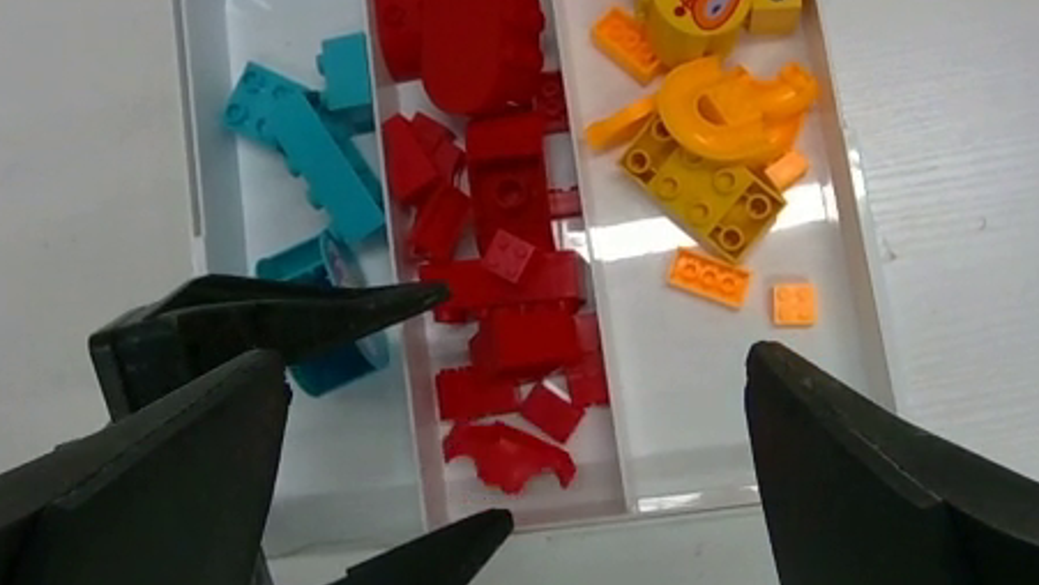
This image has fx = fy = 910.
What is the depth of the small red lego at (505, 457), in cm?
36.8
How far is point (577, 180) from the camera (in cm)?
39.0
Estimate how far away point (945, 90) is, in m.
0.37
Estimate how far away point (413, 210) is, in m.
0.39
